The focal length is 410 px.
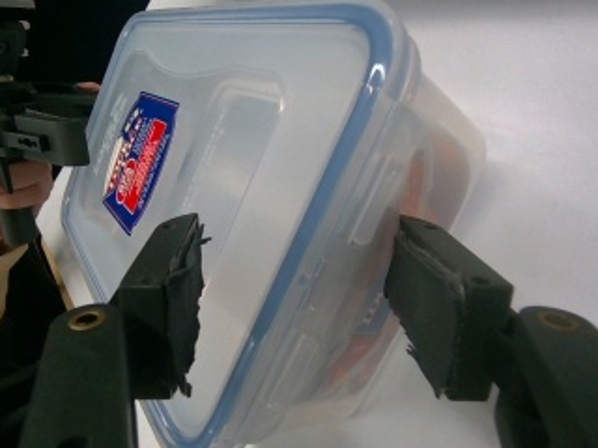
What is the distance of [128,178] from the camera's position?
7.85 inches

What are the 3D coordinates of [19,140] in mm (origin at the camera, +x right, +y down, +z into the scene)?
(-150, -45, 204)

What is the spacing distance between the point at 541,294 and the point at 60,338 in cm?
12.2

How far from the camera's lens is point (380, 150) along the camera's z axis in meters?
0.101

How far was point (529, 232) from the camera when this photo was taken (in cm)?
12.8

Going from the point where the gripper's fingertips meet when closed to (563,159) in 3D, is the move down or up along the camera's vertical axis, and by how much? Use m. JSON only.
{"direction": "up", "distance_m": 0.026}

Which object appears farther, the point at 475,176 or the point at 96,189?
the point at 96,189

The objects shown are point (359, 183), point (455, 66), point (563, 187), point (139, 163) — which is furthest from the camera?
point (139, 163)

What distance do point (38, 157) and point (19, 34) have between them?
0.092 metres

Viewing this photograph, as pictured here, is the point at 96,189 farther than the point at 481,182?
Yes

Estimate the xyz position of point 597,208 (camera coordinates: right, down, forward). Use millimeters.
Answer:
(82, -4, 119)

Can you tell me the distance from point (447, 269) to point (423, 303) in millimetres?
10

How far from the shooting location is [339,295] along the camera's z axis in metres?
0.095

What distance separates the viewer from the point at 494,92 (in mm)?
148

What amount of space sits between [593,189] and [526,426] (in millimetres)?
84

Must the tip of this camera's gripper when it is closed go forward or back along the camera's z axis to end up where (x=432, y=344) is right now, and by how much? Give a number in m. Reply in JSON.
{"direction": "back", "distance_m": 0.032}

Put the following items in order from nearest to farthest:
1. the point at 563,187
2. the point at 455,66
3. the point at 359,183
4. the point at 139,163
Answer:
1. the point at 359,183
2. the point at 563,187
3. the point at 455,66
4. the point at 139,163

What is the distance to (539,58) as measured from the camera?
14.2 cm

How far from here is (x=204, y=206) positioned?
153 millimetres

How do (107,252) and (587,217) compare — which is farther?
(107,252)

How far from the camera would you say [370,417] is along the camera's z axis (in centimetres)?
13.9

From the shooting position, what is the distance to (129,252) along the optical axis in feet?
0.612

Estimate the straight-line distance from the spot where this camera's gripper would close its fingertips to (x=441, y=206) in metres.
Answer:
0.046

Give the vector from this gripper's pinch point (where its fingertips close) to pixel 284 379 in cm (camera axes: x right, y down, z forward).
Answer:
(-0.2, 3.7, 0.1)

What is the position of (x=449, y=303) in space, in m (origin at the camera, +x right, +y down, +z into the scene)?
(0.026, 0.014, 0.074)

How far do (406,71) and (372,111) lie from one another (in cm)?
1.3
